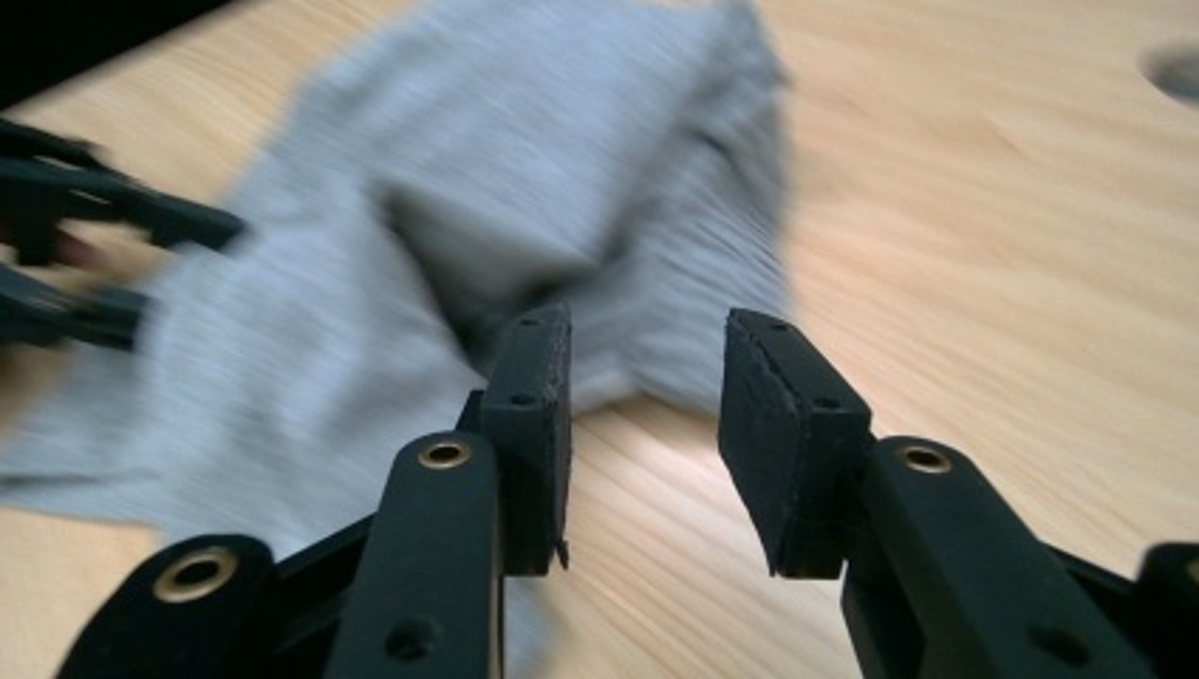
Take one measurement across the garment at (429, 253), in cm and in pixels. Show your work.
Physical span ≈ 28.4 cm
Endpoints: (65, 374), (782, 137)
Span in pixels = sqrt((782 - 65)^2 + (374 - 137)^2) = 755 px
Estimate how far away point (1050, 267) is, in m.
0.210
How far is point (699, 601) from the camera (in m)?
0.162
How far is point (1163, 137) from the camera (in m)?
0.240
